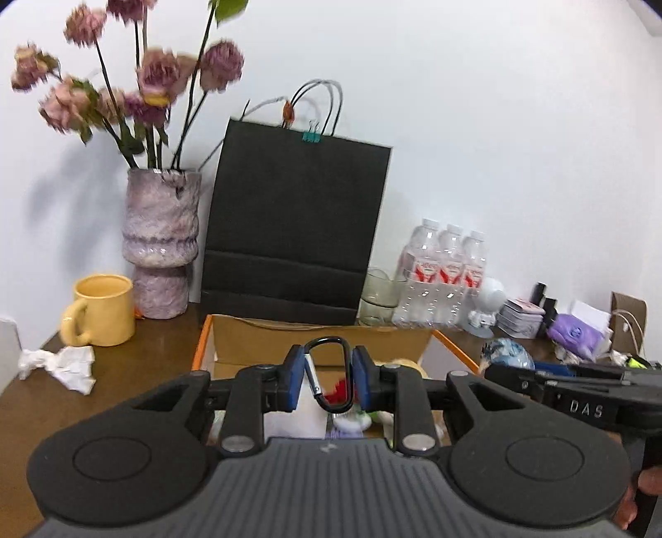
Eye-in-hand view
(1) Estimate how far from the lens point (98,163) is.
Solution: Looks like 447mm.
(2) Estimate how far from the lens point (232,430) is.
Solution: Looks like 63mm.
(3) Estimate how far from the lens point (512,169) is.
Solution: Looks like 615mm.
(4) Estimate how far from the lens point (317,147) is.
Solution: Looks like 435mm.
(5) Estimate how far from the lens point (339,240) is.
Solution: Looks like 470mm.
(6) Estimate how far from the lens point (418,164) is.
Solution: Looks like 574mm.
